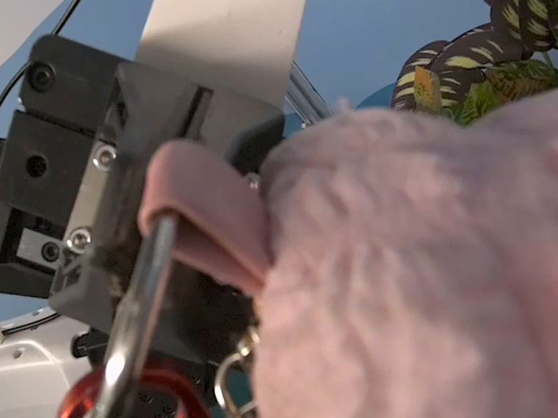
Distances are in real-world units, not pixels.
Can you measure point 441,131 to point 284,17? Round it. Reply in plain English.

About 9 centimeters.

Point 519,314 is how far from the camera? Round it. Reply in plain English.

That's 6 centimeters.

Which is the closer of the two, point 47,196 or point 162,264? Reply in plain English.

Should be point 162,264.

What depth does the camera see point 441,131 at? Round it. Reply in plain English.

Close to 7 centimeters.

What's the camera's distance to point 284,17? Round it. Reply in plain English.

It's 15 centimeters away.

